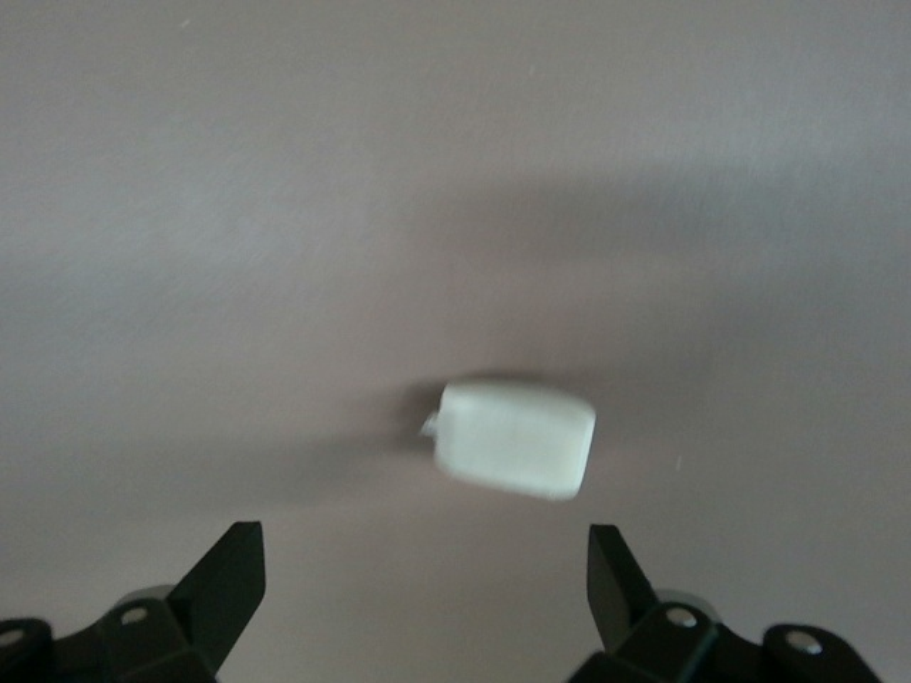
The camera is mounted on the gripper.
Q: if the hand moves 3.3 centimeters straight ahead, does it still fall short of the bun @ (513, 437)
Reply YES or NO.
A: YES.
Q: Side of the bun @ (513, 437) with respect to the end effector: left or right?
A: Should be right.
